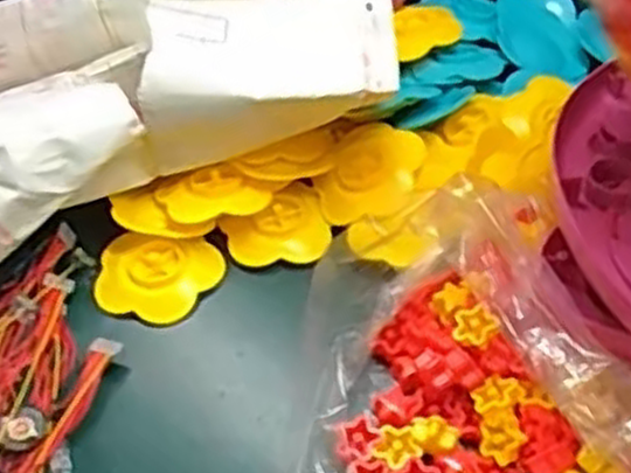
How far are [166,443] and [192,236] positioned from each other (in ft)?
0.46

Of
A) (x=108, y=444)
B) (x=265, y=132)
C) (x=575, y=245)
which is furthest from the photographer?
(x=265, y=132)

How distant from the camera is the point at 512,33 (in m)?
0.71

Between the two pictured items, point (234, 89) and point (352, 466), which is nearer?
point (352, 466)

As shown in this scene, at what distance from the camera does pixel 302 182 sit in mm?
618

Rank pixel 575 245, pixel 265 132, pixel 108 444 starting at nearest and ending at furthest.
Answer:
pixel 575 245 → pixel 108 444 → pixel 265 132

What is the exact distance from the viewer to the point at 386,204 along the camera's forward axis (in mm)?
601

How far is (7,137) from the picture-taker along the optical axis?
563 millimetres

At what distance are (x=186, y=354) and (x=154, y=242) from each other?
82 millimetres

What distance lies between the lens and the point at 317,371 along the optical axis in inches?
20.48

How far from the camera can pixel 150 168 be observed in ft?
1.99

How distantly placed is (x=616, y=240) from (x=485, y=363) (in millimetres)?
98

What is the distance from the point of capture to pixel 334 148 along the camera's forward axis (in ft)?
2.07

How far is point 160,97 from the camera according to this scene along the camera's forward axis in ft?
1.87

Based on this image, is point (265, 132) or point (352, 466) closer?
point (352, 466)

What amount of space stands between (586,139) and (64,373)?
34.6cm

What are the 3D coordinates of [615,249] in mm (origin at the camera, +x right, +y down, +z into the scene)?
(160, 7, 481)

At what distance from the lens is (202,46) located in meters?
0.57

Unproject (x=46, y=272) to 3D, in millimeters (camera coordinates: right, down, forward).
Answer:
(-171, 23, 595)

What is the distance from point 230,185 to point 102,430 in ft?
0.58

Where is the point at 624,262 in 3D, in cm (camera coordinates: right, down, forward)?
(16.3, 1.4, 47.6)

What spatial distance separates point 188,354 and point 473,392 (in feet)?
0.58
